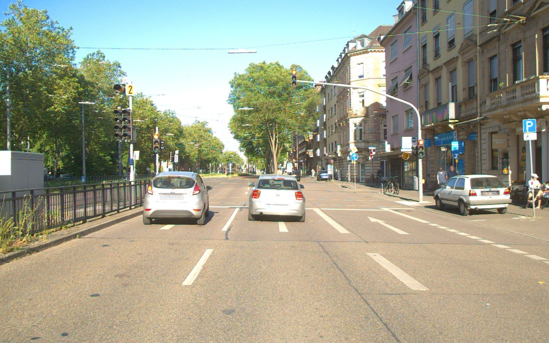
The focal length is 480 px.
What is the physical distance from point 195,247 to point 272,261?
203 centimetres

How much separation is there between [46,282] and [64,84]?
49.2m

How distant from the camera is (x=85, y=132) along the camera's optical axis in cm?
6448

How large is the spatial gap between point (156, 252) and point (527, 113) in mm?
17116

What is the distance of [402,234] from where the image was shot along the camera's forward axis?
12.3m

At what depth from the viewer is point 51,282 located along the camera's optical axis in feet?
21.3

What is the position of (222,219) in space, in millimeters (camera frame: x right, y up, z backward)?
(-1647, -1440, -15158)

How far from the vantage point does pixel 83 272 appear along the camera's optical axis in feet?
23.3

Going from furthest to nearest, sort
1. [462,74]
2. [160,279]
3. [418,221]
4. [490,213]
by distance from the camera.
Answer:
[462,74] > [490,213] > [418,221] > [160,279]

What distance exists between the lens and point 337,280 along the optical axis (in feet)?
23.0

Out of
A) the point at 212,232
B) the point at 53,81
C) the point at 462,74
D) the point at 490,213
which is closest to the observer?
the point at 212,232

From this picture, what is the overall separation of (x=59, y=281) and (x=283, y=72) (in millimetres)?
68770

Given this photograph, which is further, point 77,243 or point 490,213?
point 490,213

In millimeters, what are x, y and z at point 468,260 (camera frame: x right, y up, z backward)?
(3559, -1565, -8750)

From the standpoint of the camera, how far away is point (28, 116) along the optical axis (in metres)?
48.8

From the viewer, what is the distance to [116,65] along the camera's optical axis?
6946cm

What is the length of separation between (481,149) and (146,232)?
19819mm

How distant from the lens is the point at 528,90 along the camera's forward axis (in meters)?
19.0

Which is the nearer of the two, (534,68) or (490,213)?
(490,213)

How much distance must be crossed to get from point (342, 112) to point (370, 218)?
54.2 m

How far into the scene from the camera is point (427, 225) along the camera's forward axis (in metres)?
14.4

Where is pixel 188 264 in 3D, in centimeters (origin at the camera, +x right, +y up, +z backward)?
(-140, -145, -788)

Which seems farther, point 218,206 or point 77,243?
point 218,206
